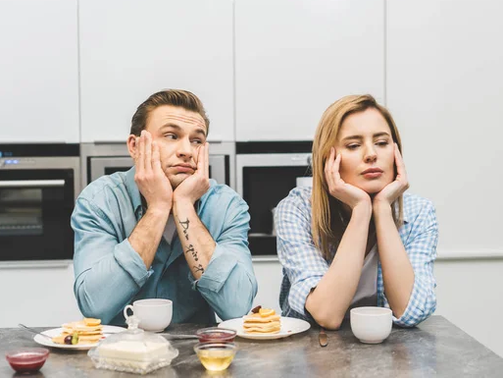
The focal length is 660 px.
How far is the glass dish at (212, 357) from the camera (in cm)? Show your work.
Endpoints: (194, 349), (236, 349)
Actual span ≈ 8.1 cm
Span in pixels = 236 − 194 = 42 px
Distance from the camera = focal length × actual span / span in pixels = 660 × 8.1 / 42 = 127.3 cm
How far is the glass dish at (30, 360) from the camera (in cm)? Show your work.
Endpoints: (6, 359), (49, 354)
Actual span ≈ 8.3 cm
Span in pixels = √((49 − 6)² + (359 − 354)²) = 43 px
Distance from the camera = focal length × actual span / span in pixels = 660 × 8.3 / 43 = 127.4 cm
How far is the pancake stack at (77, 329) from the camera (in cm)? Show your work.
Endpoints: (51, 337), (102, 334)
Actual span ≈ 11.4 cm
Span in pixels = √((102 − 51)² + (337 − 334)²) = 51 px
Distance from the camera = focal length × actual span / span in pixels = 660 × 11.4 / 51 = 147.5 cm
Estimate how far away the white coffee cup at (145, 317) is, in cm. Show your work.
Endpoints: (123, 314), (172, 314)
Actual span ≈ 11.6 cm
Span in pixels = 172 − 123 = 49 px
Distance from the camera = focal length × actual span / span in pixels = 660 × 11.6 / 49 = 156.2 cm
